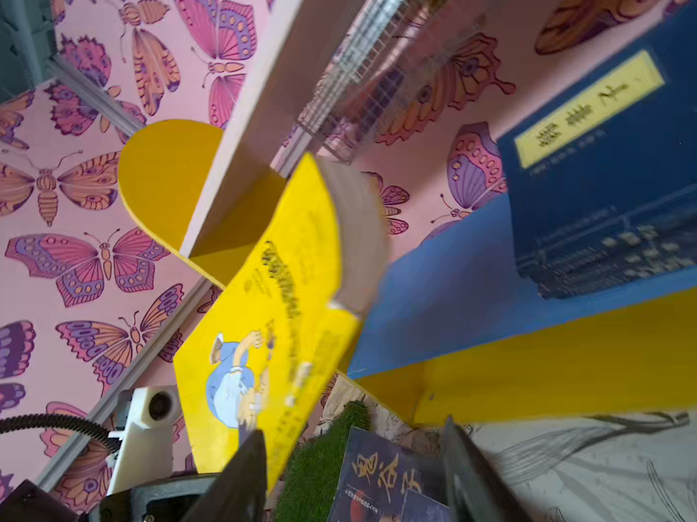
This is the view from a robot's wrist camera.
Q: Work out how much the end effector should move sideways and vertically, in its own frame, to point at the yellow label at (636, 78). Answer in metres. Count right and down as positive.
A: [0.189, -0.090]
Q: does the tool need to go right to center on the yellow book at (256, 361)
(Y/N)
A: N
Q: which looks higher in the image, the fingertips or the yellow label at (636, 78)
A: the yellow label at (636, 78)
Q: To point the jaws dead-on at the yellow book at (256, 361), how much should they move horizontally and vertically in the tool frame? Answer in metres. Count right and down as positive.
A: [-0.058, 0.057]
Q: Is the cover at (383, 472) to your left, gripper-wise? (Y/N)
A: N
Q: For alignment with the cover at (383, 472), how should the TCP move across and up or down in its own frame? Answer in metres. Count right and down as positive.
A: [0.041, 0.325]
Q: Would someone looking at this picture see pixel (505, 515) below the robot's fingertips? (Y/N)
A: Y
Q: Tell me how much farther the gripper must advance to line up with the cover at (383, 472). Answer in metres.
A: 0.196
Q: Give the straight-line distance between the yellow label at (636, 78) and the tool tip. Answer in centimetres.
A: 27.6
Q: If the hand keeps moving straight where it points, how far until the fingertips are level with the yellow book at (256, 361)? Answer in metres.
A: 0.095
